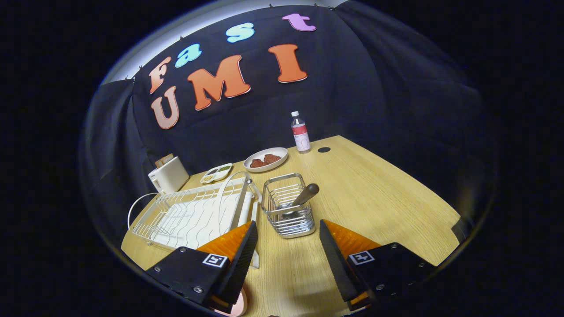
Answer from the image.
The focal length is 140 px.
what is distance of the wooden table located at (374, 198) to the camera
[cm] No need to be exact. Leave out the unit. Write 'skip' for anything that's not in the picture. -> 27
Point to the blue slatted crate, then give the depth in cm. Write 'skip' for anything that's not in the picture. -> skip
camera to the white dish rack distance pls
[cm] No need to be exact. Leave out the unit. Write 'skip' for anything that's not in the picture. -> 36
